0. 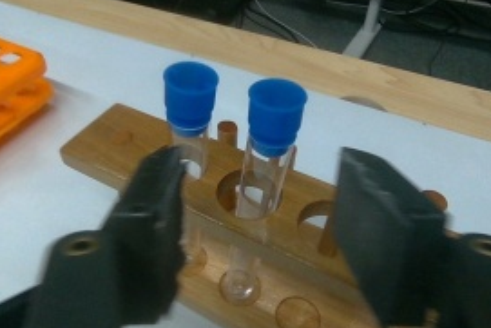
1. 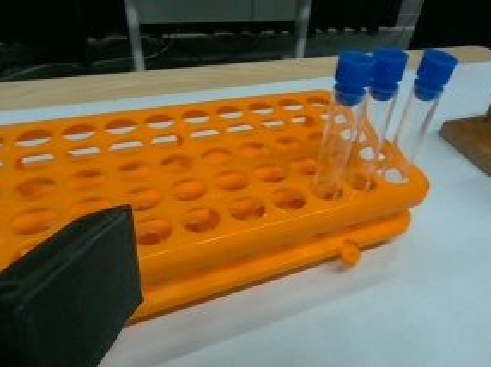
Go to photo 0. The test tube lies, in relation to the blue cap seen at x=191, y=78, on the right side of it in the image.
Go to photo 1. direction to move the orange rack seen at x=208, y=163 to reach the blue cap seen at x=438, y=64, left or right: right
